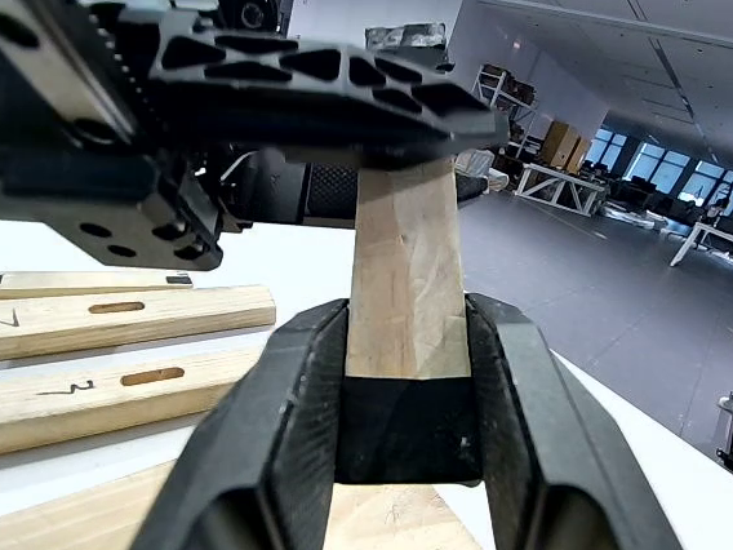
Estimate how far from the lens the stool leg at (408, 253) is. 99mm
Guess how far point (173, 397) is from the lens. 245mm
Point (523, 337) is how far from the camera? 71mm
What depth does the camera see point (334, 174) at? 149mm
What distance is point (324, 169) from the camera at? 148mm
